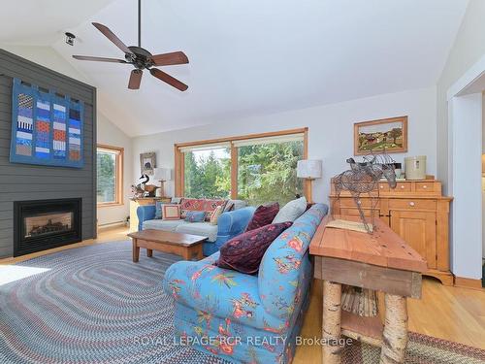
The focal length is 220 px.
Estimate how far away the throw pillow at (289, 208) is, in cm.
215.3
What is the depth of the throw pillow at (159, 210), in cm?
414.3
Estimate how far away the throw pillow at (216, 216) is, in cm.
358.6
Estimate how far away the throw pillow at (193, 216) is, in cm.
379.5
